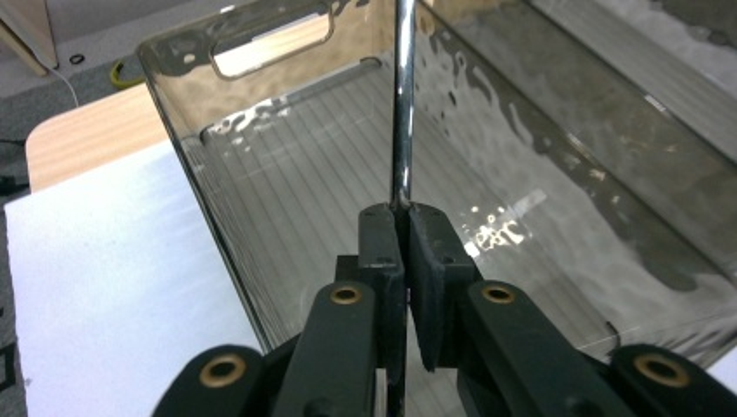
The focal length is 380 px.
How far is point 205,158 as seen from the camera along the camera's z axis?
0.834 feet

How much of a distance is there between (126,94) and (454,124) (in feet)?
0.89

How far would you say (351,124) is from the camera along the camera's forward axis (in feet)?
0.87

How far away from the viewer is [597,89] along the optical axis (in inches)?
7.62

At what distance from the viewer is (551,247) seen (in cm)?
20.9

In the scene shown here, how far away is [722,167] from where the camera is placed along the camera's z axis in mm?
157

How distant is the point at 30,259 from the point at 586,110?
0.33 meters

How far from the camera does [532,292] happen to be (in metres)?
0.20

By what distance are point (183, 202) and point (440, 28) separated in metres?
0.19

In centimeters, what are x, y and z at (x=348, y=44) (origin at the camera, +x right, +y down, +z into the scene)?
(-1.3, -12.1, 27.7)

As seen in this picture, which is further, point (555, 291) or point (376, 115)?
point (376, 115)

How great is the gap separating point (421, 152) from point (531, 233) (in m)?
0.09

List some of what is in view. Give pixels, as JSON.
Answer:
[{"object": "rod", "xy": [400, 105]}]

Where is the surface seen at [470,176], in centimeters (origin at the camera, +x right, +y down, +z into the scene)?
(6.6, -2.0, 24.1)

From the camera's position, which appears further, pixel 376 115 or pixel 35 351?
pixel 376 115

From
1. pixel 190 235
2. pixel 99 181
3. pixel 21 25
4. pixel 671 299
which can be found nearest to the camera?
pixel 671 299

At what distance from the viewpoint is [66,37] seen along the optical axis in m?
1.41

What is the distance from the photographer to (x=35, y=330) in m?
0.20
